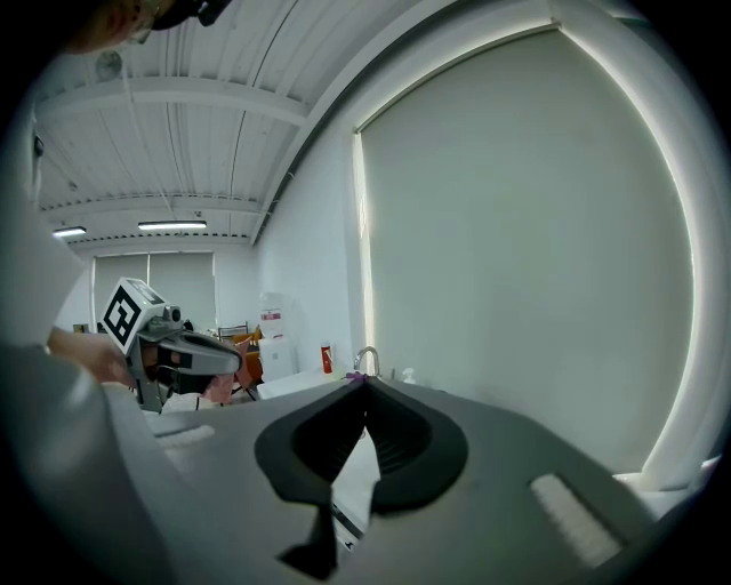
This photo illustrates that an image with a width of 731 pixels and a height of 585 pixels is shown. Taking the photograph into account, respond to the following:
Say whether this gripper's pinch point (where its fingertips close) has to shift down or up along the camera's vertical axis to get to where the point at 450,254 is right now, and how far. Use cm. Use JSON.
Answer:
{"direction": "up", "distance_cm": 21.8}

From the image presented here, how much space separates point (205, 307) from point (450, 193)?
5.749 meters

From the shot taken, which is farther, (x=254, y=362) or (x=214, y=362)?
(x=254, y=362)

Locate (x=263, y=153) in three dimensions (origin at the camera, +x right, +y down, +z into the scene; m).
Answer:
(-1.198, -1.636, 1.538)

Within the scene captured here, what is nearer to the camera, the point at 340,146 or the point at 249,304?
the point at 340,146

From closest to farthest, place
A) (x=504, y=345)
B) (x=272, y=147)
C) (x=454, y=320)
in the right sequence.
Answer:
1. (x=504, y=345)
2. (x=454, y=320)
3. (x=272, y=147)

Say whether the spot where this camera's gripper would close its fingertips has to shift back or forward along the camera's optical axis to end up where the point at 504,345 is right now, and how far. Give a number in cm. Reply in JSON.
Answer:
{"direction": "forward", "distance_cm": 43.2}

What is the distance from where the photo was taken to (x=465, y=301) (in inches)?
25.91

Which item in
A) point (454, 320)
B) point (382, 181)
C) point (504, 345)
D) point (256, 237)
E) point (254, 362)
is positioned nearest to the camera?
point (504, 345)

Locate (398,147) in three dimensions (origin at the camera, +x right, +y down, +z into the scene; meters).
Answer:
(0.198, -0.860, 0.845)

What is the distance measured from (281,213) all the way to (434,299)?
2.368 m

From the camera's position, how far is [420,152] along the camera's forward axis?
29.26 inches

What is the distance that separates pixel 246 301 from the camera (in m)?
4.460

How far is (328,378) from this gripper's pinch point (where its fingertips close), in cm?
101.4

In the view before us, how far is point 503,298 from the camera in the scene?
0.545 meters

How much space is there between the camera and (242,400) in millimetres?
1853

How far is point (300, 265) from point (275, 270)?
113.4 cm

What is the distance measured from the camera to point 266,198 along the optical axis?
221.7cm

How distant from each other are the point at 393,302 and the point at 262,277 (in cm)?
379.9

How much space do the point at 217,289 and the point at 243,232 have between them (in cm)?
175.8

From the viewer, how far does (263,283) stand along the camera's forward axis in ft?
11.601

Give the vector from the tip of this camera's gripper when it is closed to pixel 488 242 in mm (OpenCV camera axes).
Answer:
(485, -244, 466)

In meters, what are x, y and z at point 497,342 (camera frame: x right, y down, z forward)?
(0.514, 0.194, 0.560)

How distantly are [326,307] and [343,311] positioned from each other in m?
0.226

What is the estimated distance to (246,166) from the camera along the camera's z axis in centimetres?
166.1

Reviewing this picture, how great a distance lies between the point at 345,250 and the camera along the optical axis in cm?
100.3

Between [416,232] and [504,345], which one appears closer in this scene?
[504,345]
